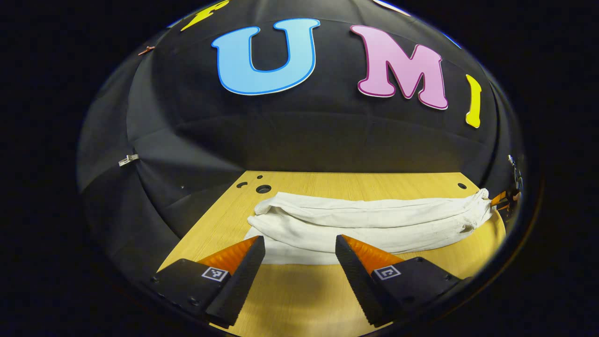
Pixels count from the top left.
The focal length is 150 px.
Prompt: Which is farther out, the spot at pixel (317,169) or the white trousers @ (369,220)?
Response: The spot at pixel (317,169), by depth.

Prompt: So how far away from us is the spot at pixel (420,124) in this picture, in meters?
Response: 0.352 meters or so.

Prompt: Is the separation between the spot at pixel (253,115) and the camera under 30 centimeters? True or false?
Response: false

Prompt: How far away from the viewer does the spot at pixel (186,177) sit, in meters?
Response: Its depth is about 0.534 meters.

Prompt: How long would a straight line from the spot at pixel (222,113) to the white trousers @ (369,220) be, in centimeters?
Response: approx 57.3 centimeters

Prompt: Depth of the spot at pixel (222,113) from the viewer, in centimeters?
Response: Depth: 42.9 centimeters.

